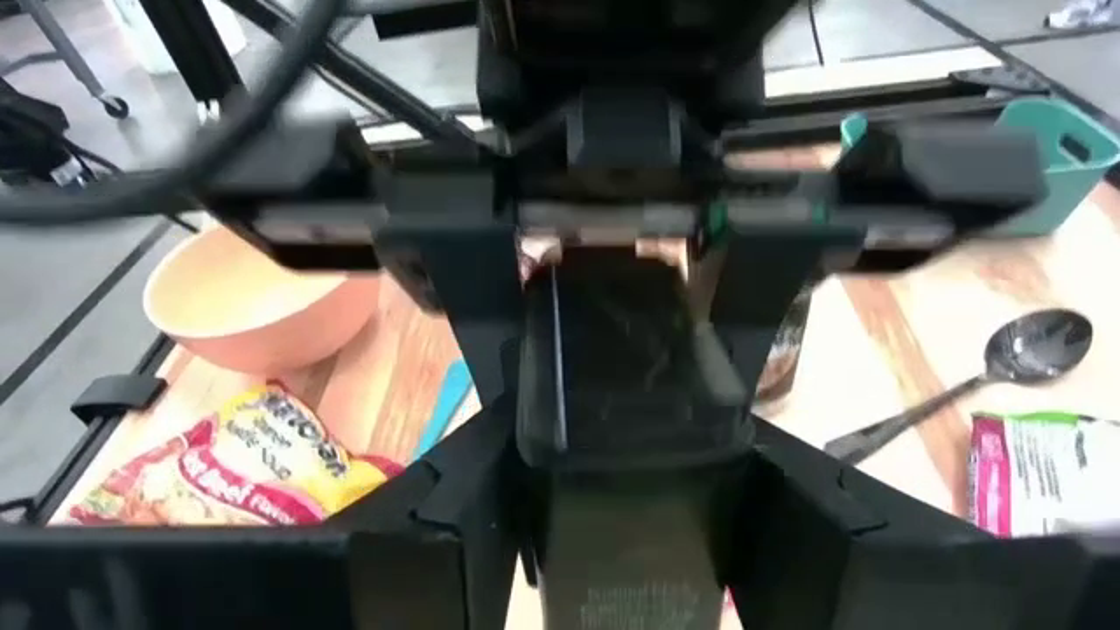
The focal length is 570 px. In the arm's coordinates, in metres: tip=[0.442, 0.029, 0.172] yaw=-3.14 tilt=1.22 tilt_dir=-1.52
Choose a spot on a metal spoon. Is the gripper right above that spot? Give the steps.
Metal spoon: at (1036, 349)
Going straight down, the gripper lands at: (615, 413)
Offset right in the image ≈ 0.227 m
Offset up in the image ≈ 0.151 m
Image right, in the arm's axes = (cos(yaw), sin(yaw)) = (cos(-3.14), sin(-3.14)) = (-1.000, -0.002)
Image up, in the arm's axes = (-sin(yaw), cos(yaw)) = (0.002, -1.000)
Move = offset right * image right + offset up * image up = 0.227 * (-1.000, -0.002) + 0.151 * (0.002, -1.000) = (-0.227, -0.151) m
Target = tip + move = (0.442, 0.029) + (-0.227, -0.151) = (0.215, -0.122) m
Distance to move = sqrt((-0.227)^2 + (-0.151)^2) = 0.273 m
Lined up (within 0.02 m)? 0.273 >= 0.02, so no
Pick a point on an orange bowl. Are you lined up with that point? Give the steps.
Orange bowl: at (305, 314)
Going straight down, the gripper lands at: (615, 413)
Offset right in the image ≈ -0.177 m
Offset up in the image ≈ 0.180 m
Image right, in the arm's axes = (cos(yaw), sin(yaw)) = (cos(-3.14), sin(-3.14)) = (-1.000, -0.002)
Image up, in the arm's axes = (-sin(yaw), cos(yaw)) = (0.002, -1.000)
Move = offset right * image right + offset up * image up = -0.177 * (-1.000, -0.002) + 0.180 * (0.002, -1.000) = (0.177, -0.180) m
Target = tip + move = (0.442, 0.029) + (0.177, -0.180) = (0.619, -0.151) m
Distance to move = sqrt(0.177^2 + (-0.180)^2) = 0.252 m
Lined up (within 0.02 m)? 0.252 >= 0.02, so no
